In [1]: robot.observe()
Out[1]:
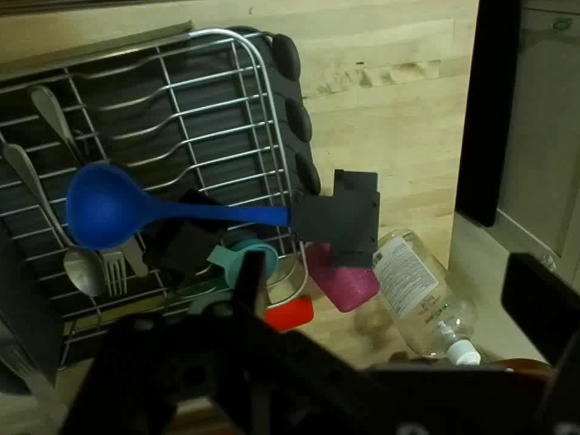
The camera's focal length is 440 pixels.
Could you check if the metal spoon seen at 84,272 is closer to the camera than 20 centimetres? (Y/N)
N
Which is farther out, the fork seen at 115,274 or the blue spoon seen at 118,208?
the fork
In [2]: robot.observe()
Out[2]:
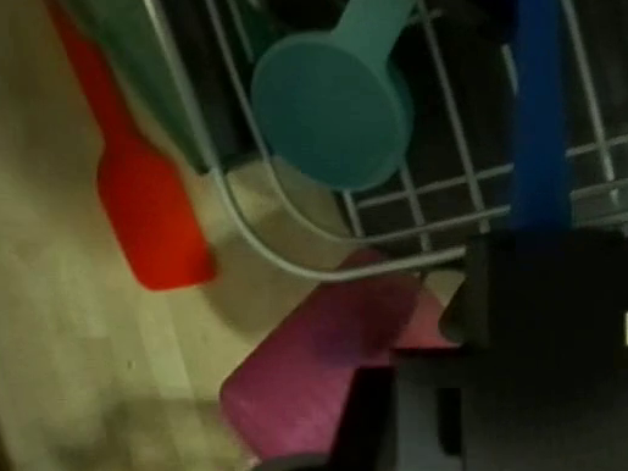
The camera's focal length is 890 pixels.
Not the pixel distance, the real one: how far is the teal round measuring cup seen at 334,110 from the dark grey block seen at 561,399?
about 16.6 centimetres
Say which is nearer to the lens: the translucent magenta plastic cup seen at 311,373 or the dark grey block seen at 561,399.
the dark grey block
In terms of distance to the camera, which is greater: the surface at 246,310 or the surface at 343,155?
the surface at 246,310
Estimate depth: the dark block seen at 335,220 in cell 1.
about 43.1 centimetres
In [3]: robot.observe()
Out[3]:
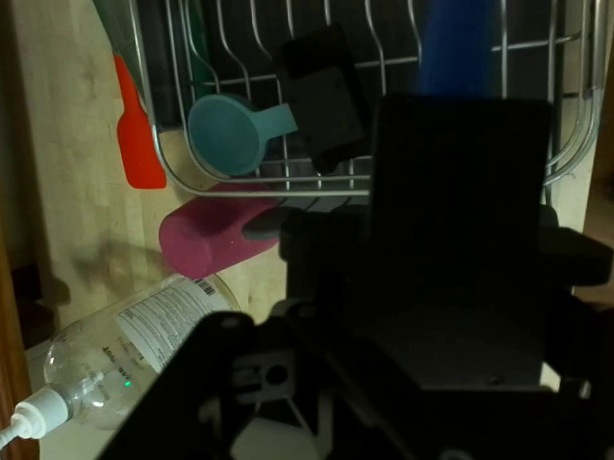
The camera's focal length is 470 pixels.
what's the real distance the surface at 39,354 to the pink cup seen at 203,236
about 31.6 centimetres
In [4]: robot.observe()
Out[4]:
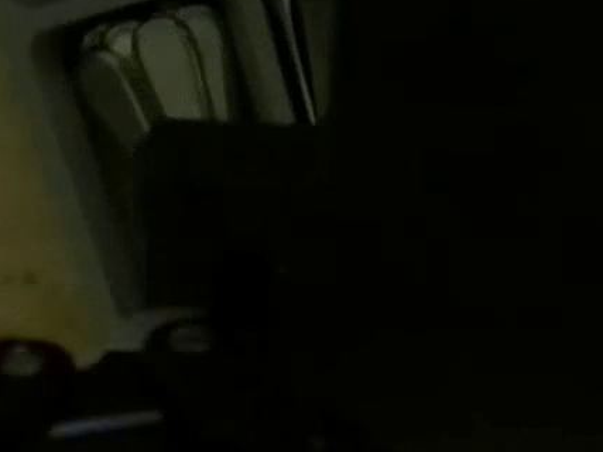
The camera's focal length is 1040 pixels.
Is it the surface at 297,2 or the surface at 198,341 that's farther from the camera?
the surface at 297,2
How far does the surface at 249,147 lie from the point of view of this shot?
about 15.3 centimetres
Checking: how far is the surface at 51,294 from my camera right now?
about 35.0 centimetres
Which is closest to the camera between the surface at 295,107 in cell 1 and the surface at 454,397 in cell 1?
the surface at 454,397 in cell 1
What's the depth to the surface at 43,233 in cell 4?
about 34.2 centimetres
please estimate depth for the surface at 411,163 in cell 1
about 61.8 centimetres
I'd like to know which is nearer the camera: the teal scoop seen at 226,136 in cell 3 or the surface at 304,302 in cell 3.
the surface at 304,302 in cell 3
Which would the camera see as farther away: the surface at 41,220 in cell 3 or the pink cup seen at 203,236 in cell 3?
the surface at 41,220 in cell 3
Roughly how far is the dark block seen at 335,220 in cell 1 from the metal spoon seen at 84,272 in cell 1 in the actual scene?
about 29.9 centimetres
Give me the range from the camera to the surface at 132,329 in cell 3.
about 42.0 centimetres
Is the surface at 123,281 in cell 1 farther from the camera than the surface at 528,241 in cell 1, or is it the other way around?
the surface at 528,241 in cell 1
